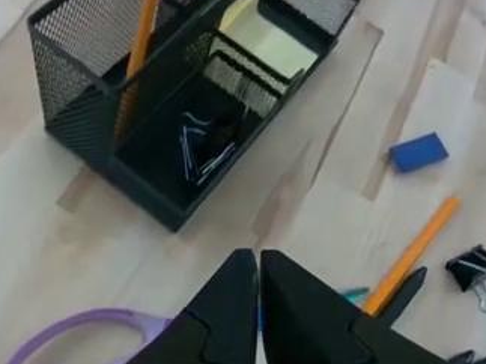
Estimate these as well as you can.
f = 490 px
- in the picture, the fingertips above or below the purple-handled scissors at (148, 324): above
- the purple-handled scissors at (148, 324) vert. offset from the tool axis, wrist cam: 0.11 meters down
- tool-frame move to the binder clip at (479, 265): 0.16 meters to the right; 0.10 meters down; 0.19 meters forward
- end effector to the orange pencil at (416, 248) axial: 0.19 meters
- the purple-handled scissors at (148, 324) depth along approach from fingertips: 0.13 meters
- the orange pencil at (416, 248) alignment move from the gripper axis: 0.12 meters to the right; 0.09 meters down
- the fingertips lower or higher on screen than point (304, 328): higher
